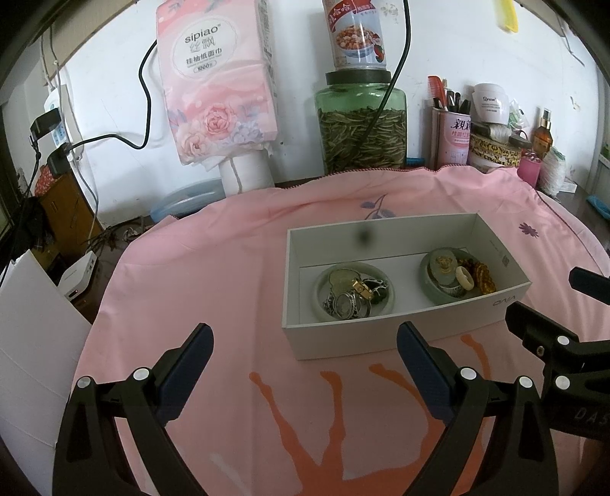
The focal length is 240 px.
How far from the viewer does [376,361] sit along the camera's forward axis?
0.148m

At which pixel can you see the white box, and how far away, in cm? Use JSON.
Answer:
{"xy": [381, 334], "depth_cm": 13.5}

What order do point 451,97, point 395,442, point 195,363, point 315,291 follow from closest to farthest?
1. point 195,363
2. point 395,442
3. point 315,291
4. point 451,97

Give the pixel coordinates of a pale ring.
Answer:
[464,276]

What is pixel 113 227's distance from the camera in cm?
41.0

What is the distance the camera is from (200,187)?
368 millimetres

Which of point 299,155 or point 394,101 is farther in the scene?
point 299,155

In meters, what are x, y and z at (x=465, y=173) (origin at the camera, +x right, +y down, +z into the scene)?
(0.241, -0.130, 0.277)

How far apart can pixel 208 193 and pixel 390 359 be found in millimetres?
348

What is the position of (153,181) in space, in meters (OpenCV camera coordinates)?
(-0.293, -0.149, 0.365)

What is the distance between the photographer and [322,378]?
0.145 m

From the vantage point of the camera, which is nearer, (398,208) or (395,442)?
(395,442)

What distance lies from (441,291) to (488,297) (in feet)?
0.160

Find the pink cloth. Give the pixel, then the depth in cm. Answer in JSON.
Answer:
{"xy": [228, 275], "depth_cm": 22.8}

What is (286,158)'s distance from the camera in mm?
359

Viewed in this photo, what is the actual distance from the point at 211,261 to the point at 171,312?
0.073m

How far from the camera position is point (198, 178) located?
1.218 ft

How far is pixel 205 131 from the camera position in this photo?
0.222 metres

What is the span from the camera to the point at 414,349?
8.8 cm

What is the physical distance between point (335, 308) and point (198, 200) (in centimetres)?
29.3
